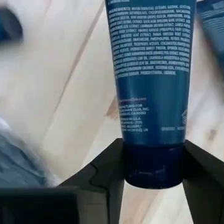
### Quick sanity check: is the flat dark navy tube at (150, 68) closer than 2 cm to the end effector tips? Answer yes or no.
no

